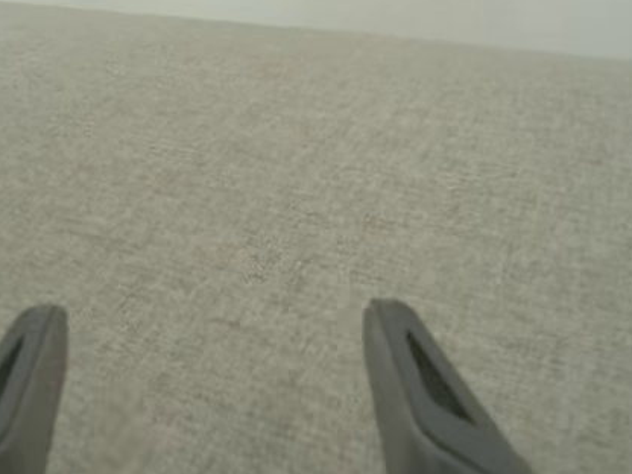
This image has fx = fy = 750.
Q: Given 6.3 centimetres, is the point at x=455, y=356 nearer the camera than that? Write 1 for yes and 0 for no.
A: 0
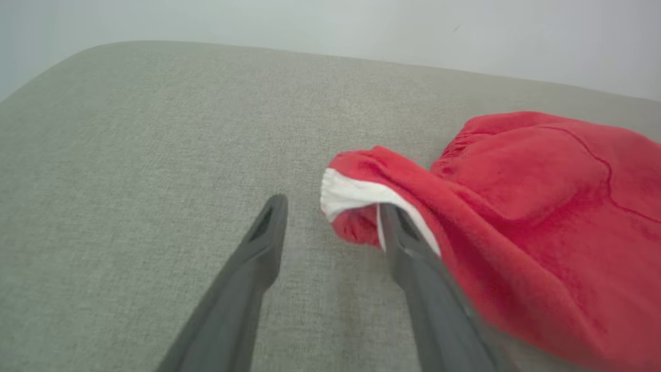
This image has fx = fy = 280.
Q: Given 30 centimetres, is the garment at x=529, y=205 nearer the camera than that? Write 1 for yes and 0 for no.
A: 1
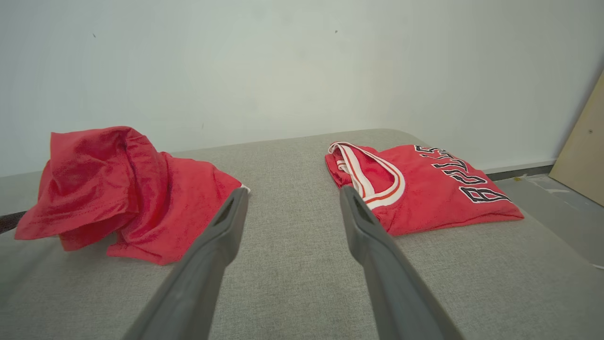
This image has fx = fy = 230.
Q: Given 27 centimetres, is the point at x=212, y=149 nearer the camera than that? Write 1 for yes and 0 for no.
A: 0
